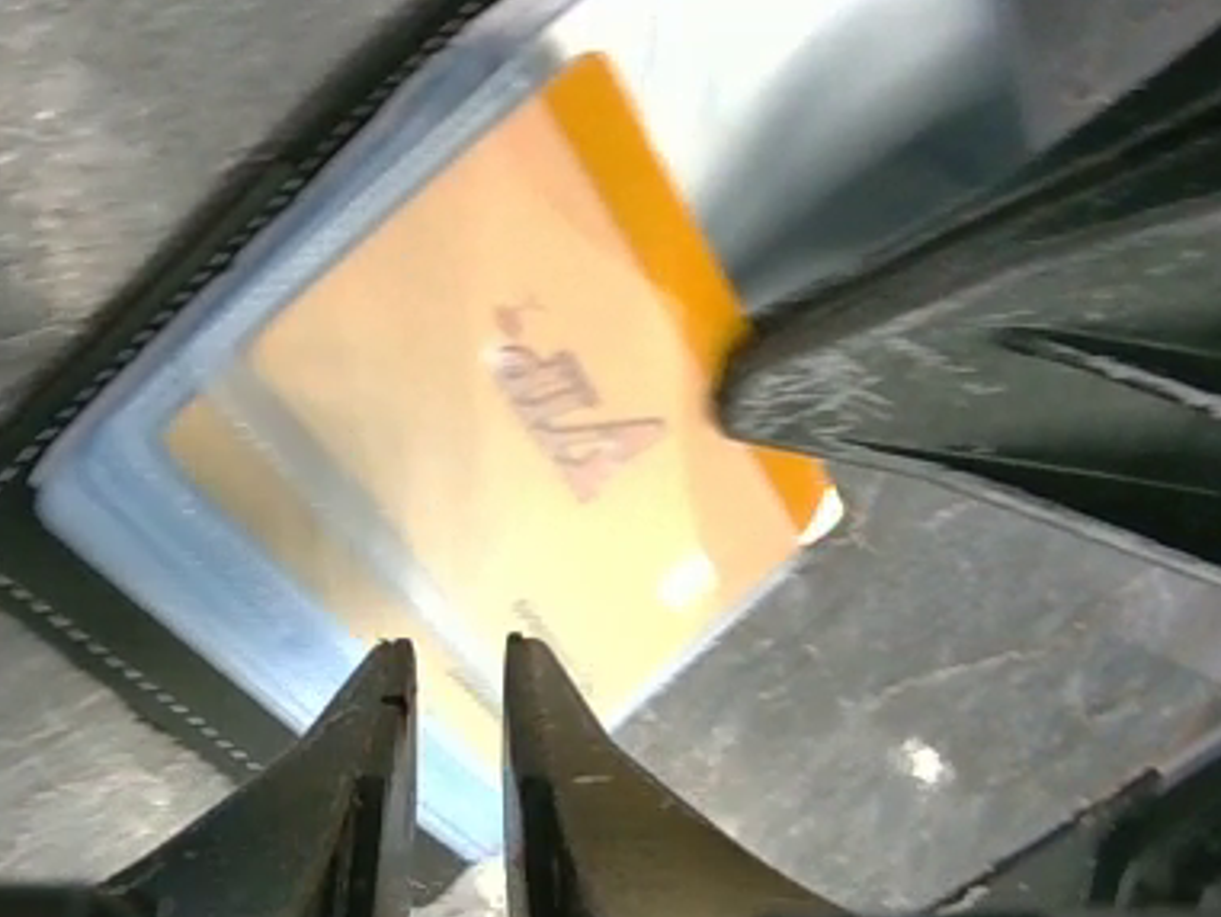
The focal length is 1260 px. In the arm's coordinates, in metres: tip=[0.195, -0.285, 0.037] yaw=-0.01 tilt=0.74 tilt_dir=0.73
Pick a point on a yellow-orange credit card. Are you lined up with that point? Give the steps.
Yellow-orange credit card: pixel (469, 437)
Going straight down, the gripper lands at: (386, 627)
Error right in the image ≈ 0.011 m
Error up in the image ≈ 0.024 m
Image right, in the arm's axes = (cos(yaw), sin(yaw)) = (cos(-0.01), sin(-0.01)) = (1.000, -0.010)
Image up, in the arm's axes = (-sin(yaw), cos(yaw)) = (0.010, 1.000)
Move = error right · image right + error up · image up = 0.011 · (1.000, -0.010) + 0.024 · (0.010, 1.000) = (0.011, 0.024) m
New position = tip + move = (0.195, -0.285) + (0.011, 0.024) = (0.206, -0.261) m
Length of the move = √(0.011² + 0.024²) = 0.026 m
Lined up (within 0.02 m)? 0.026 ≥ 0.02, so no
